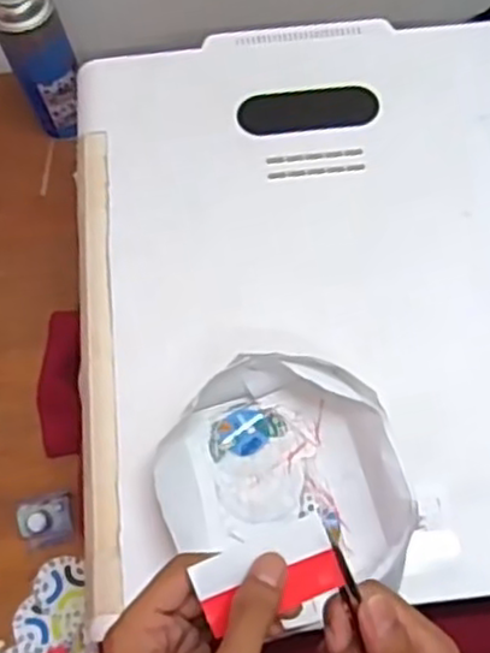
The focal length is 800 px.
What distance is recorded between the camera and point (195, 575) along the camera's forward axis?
53.9cm

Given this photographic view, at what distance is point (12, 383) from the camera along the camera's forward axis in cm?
81.4

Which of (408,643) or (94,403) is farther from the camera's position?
(94,403)

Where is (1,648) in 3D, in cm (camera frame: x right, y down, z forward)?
(-21.2, 28.2, 70.0)

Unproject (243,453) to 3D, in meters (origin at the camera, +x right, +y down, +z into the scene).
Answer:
(-0.001, 0.094, 0.586)

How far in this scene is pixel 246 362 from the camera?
0.572m

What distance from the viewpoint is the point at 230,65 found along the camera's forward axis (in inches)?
28.60

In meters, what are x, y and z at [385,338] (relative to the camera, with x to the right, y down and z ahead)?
(0.112, 0.010, 0.625)

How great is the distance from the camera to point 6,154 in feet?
3.023

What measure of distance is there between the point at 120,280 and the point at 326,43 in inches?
11.38

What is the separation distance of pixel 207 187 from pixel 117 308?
13.1 cm

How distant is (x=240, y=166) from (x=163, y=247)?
9.8 cm

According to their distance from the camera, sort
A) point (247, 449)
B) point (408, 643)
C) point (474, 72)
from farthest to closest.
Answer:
point (474, 72), point (247, 449), point (408, 643)

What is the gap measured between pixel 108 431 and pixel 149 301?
0.110m

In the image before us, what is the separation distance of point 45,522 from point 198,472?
22.3cm

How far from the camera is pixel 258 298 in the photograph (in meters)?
0.649

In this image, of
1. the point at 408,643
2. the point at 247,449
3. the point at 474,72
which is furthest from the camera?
the point at 474,72

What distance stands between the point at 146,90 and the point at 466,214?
29.9cm

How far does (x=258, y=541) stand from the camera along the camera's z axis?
555 mm

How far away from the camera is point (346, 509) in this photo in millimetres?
558

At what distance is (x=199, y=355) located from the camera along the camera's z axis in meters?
0.632

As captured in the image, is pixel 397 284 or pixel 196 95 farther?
pixel 196 95
